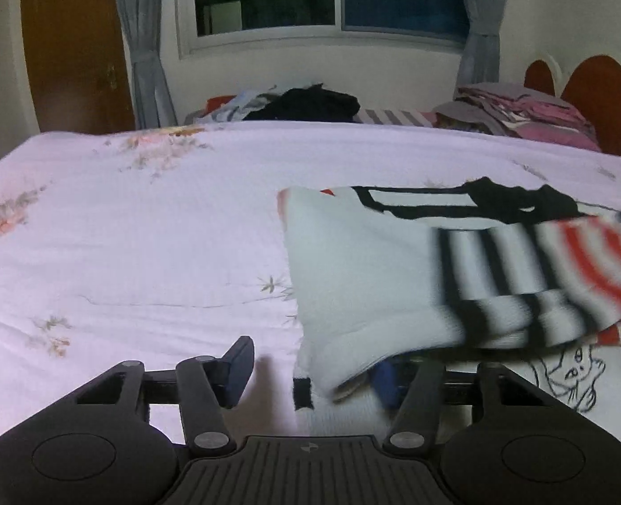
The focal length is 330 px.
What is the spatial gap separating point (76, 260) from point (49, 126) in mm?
2174

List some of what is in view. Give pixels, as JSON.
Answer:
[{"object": "striped garment", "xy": [377, 268]}]

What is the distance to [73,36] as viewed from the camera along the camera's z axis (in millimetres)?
1254

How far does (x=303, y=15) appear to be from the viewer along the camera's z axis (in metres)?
1.46

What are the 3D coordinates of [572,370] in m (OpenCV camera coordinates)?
(0.161, 0.070, 0.147)

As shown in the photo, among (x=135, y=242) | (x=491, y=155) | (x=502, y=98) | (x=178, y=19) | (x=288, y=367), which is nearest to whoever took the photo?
(x=288, y=367)

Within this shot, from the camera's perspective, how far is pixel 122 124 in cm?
160.4

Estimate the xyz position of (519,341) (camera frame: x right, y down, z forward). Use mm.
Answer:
(116, 48, 153)

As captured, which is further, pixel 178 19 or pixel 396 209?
pixel 178 19

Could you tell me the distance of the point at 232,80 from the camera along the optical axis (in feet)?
5.20

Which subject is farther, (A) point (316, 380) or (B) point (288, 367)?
(B) point (288, 367)

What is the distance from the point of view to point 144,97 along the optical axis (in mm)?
1473

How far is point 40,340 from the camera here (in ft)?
0.56

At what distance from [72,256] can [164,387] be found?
0.755 ft

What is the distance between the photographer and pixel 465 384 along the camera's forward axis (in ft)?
0.29

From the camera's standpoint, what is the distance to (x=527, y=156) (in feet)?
1.40

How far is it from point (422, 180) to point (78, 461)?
0.37 metres

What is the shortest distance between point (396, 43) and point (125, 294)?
1.85m
